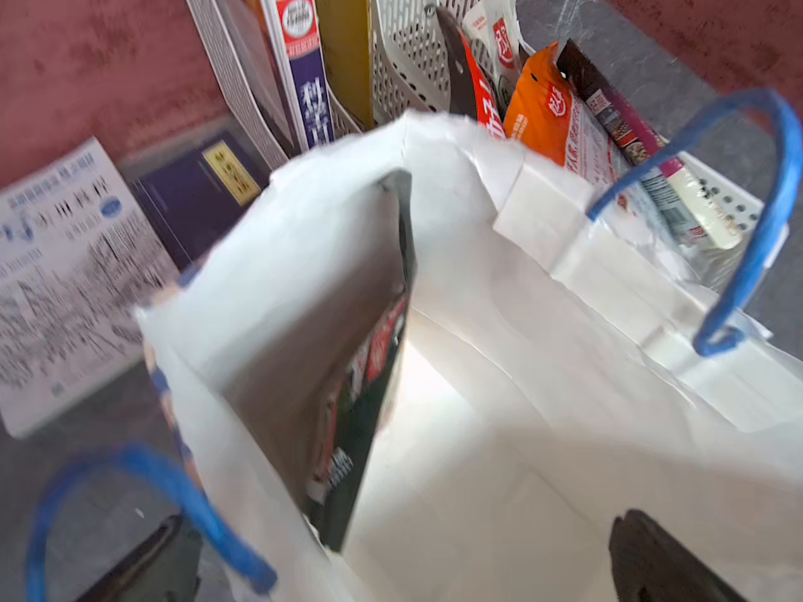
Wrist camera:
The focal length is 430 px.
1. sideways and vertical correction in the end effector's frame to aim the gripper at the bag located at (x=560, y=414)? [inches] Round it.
right by 5 inches, down by 5 inches
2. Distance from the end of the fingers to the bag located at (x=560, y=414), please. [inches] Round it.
10 inches
